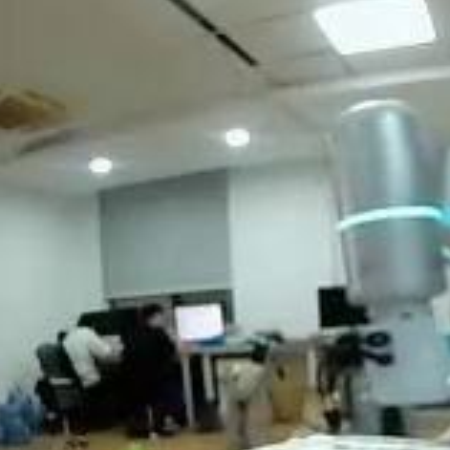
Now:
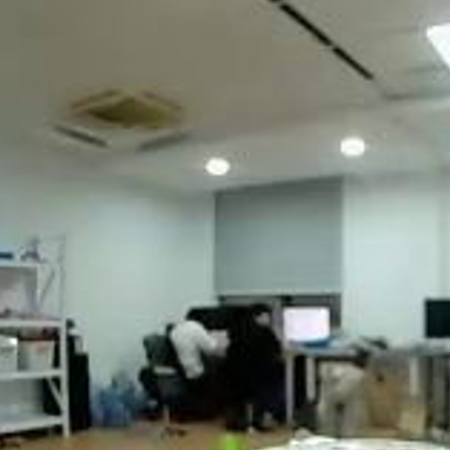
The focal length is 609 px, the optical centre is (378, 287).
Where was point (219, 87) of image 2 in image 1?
[100, 81]
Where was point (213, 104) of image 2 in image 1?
[96, 100]
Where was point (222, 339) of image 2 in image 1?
[115, 344]
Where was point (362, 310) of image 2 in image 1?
[254, 304]
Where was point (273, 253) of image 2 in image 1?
[161, 251]
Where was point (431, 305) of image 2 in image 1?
[324, 294]
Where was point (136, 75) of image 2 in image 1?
[16, 73]
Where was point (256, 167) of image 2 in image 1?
[140, 164]
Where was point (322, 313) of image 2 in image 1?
[214, 310]
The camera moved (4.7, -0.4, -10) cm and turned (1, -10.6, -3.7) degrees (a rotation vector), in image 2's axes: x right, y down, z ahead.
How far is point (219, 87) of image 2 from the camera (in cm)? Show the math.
Same point in image 1: (100, 81)
Lens distortion: too large to triangulate
Depth: about 387.6 cm
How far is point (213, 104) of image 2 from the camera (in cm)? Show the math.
Same point in image 1: (96, 100)
Lens distortion: too large to triangulate
Depth: about 415.7 cm
